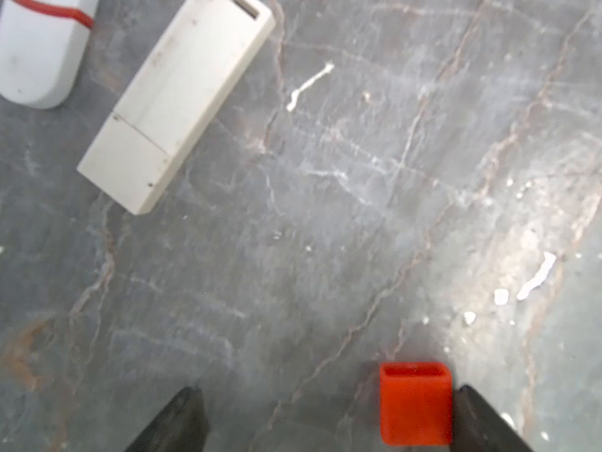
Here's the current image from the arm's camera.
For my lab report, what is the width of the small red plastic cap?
1.7 cm
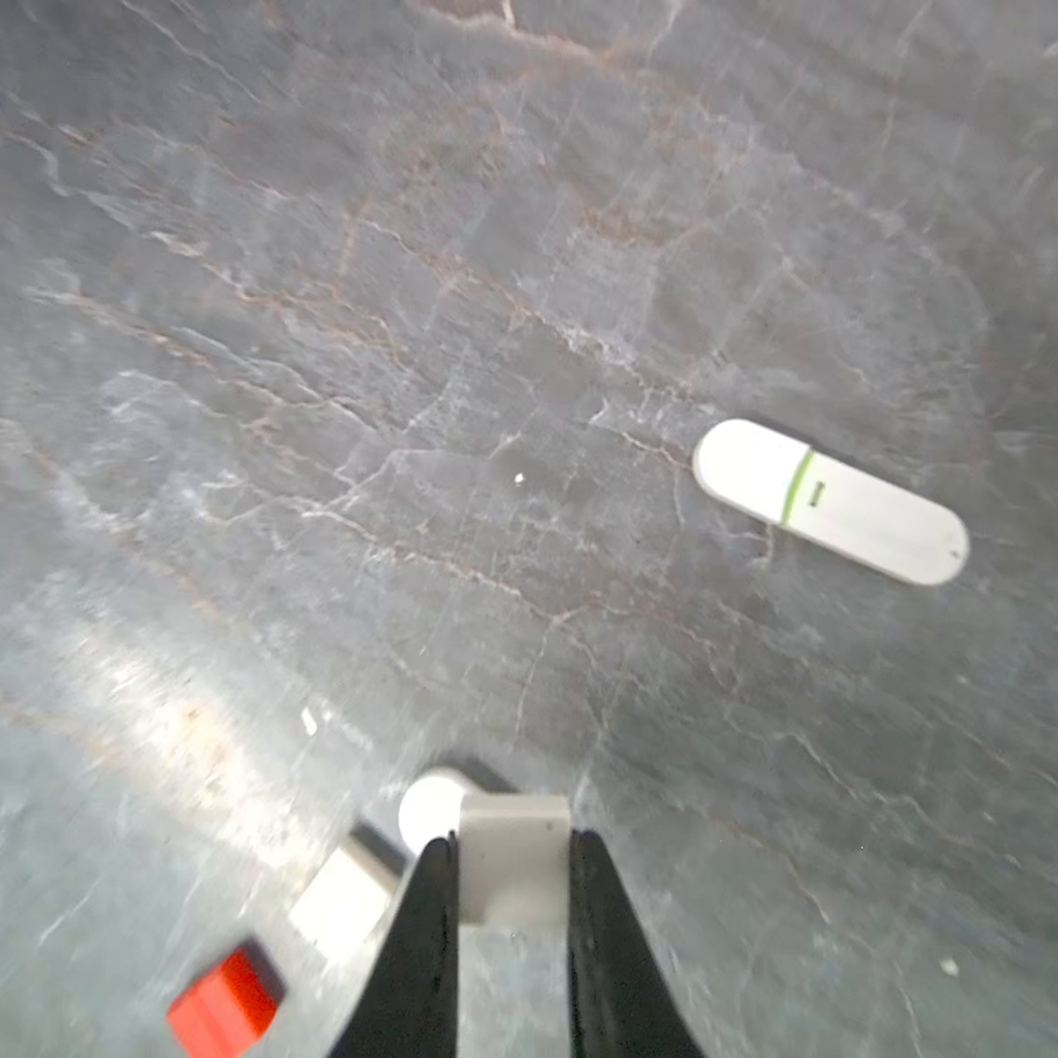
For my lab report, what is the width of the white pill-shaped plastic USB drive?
1.7 cm
